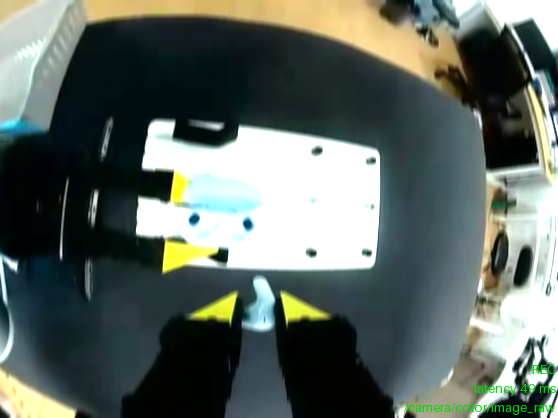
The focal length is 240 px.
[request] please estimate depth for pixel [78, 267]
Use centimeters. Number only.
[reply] 12.0
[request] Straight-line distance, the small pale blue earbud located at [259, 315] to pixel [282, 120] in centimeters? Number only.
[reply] 24.1
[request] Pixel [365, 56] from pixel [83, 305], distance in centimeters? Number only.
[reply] 55.5
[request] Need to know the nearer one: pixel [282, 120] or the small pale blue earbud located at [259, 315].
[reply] small pale blue earbud located at [259, 315]
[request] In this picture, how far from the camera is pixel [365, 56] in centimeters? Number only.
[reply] 32.2
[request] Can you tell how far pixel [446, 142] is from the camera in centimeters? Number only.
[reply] 36.4
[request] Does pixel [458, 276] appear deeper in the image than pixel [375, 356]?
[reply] Yes.
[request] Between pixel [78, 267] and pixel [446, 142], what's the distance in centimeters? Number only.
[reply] 54.5
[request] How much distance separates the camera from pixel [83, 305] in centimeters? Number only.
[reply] 20.9
